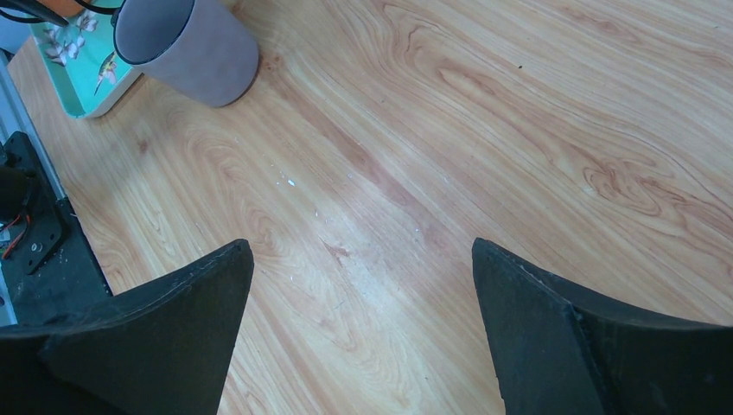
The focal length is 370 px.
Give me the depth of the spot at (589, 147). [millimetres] Roughly 232 mm from the viewpoint.
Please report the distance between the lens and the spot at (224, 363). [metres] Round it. I'd estimate 0.12 m.
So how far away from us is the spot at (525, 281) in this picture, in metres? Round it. Close to 0.10 m.
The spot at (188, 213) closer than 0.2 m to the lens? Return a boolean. False
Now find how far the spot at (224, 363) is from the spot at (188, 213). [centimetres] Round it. Around 26 cm, point to point.
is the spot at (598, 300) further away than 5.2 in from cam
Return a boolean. False
